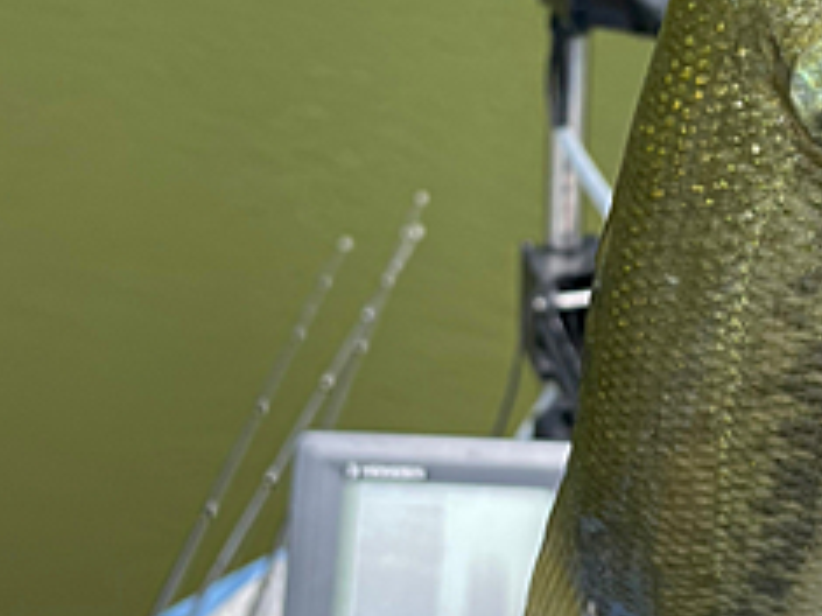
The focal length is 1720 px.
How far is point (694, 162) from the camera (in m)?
0.671
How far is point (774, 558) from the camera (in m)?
0.707
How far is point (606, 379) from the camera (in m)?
0.711
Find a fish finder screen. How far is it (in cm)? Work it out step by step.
Position in the image: (438, 561)
Edge pixels: (337, 579), (540, 540)
Apparent span = sqrt((540 - 337)**2 + (579 - 540)**2) = 207 px
Actual span ~ 12.8 cm
Distance from the camera = focal length * actual span / apparent span = 1720 * 12.8 / 207 = 106.4 cm
